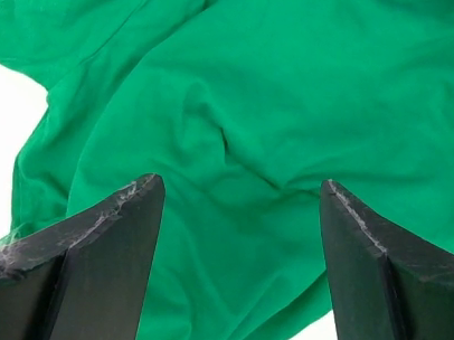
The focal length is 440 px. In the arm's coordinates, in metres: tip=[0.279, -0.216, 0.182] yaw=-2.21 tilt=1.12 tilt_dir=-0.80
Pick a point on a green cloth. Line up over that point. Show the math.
Green cloth: at (215, 46)
Where the gripper would land: (182, 209)
Error right in the picture ≈ 0.015 m
Error up in the picture ≈ 0.105 m
Picture right, in the arm's axes = (cos(yaw), sin(yaw)) = (cos(-2.21), sin(-2.21)) = (-0.597, -0.803)
Picture up, in the arm's axes = (-sin(yaw), cos(yaw)) = (0.803, -0.597)
Move = error right × picture right + error up × picture up = 0.015 × (-0.597, -0.803) + 0.105 × (0.803, -0.597) = (0.075, -0.075) m
Goal = tip + move = (0.279, -0.216) + (0.075, -0.075) = (0.354, -0.291) m
Distance to move = √(0.075² + (-0.075)²) = 0.106 m
Lined up to begin with (within 0.02 m)? 0.106 ≥ 0.02, so no
